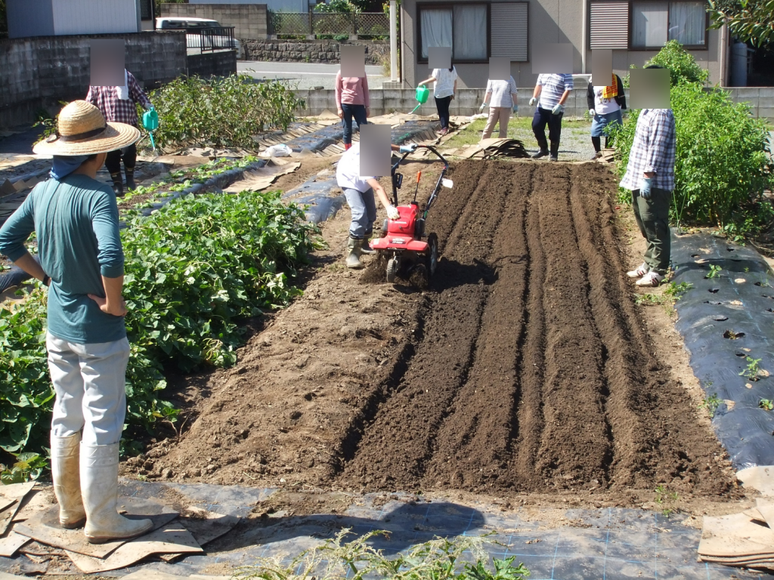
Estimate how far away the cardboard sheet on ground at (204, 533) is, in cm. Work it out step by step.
Edges: (161, 559), (236, 516)
True span ≈ 40.6 cm
Span in pixels = √((236 - 161)² + (559 - 516)²) = 86 px
Focal length ≈ 820 px
Distance = focal length · true span / span in pixels = 820 · 40.6 / 86 = 387.1 cm
